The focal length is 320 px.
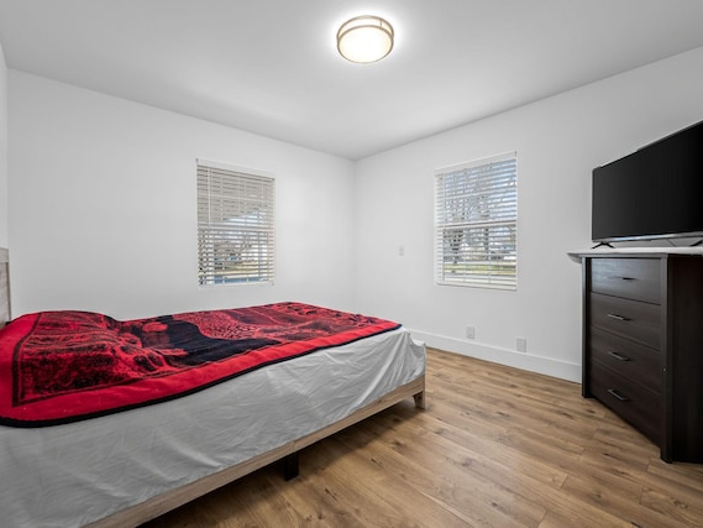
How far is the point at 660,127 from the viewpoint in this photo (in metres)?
2.42

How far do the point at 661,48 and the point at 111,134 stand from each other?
14.3 feet

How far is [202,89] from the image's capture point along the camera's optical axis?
2722mm

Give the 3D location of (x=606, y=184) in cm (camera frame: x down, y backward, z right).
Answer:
(-60, -248, 194)

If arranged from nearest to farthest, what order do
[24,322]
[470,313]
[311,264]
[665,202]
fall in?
[24,322]
[665,202]
[470,313]
[311,264]

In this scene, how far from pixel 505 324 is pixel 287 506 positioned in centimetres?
268

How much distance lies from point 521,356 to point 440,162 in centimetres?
228

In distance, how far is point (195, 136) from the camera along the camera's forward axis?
3.29 m

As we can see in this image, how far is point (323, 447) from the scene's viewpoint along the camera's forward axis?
1.89 metres

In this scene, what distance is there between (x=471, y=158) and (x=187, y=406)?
3.44 metres

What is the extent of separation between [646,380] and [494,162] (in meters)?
2.28

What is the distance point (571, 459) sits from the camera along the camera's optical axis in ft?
5.83

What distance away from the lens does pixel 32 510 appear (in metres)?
0.95

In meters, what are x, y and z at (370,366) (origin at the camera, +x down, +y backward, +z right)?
(0.64, -2.01, 0.11)

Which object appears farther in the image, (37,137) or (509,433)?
(37,137)

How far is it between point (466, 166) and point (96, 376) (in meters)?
3.60

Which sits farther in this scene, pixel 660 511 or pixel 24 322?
pixel 24 322

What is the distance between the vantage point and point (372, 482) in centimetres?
159

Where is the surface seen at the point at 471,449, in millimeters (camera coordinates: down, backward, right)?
(1074, -1866, 692)

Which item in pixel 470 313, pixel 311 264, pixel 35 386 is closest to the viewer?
pixel 35 386

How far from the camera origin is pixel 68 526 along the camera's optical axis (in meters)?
1.00

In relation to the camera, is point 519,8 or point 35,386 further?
point 519,8

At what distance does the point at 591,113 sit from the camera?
2733mm
